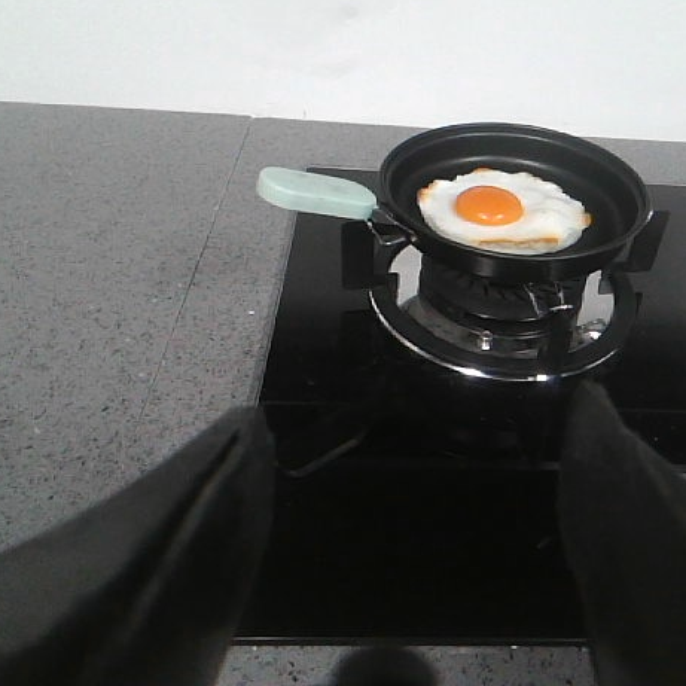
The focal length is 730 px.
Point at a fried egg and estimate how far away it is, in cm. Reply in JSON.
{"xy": [499, 210], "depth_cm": 44.0}
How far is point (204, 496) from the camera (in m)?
0.090
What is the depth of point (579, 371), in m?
0.436
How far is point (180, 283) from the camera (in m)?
0.484
